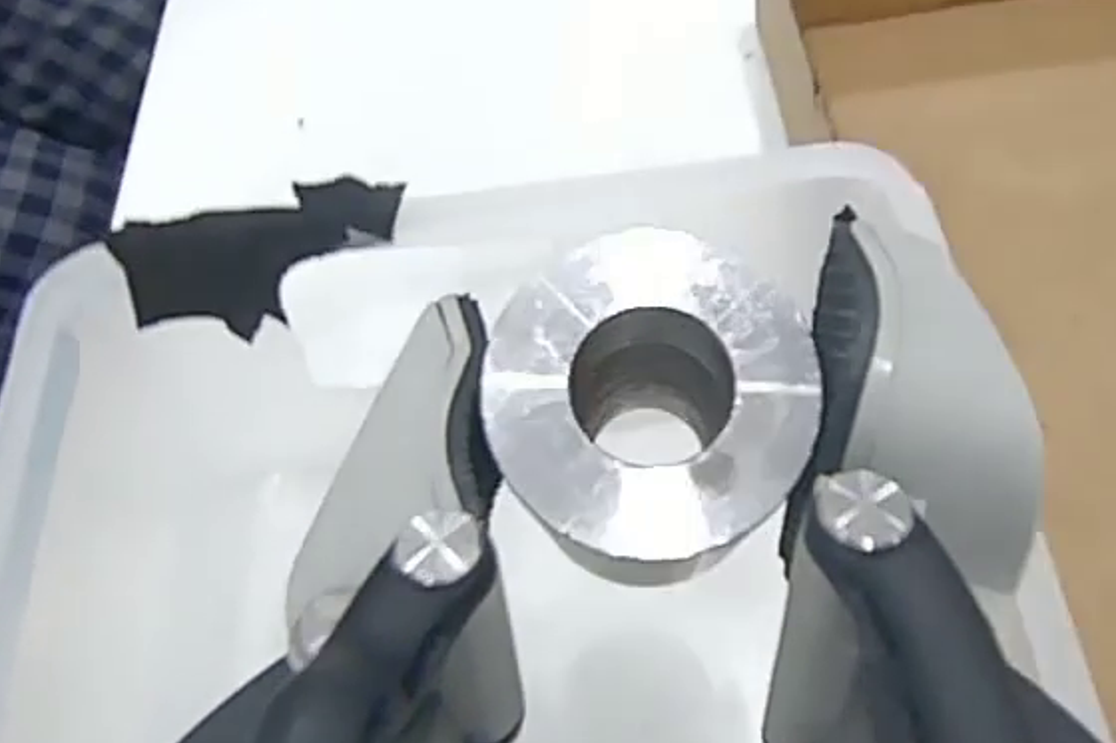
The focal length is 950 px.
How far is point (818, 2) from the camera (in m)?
0.365
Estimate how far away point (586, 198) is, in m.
0.209
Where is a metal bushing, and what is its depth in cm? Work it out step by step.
Location: (632, 321)
Edge pixels: (534, 279), (770, 514)
Span in pixels = √((770 − 534)² + (514 − 279)²) = 333 px
Real span ≈ 3.7 cm
Distance = focal length × real span / span in pixels = 950 × 3.7 / 333 = 10.6 cm
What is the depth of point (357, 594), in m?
0.083
